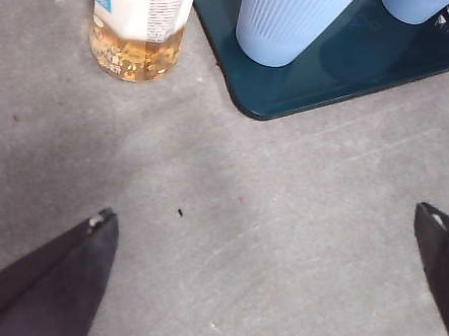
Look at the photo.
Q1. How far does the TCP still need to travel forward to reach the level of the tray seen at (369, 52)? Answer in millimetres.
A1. 324

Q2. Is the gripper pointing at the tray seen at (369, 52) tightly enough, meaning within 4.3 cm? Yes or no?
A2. no

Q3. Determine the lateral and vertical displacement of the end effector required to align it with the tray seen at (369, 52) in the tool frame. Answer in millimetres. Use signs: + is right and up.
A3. [95, -32]

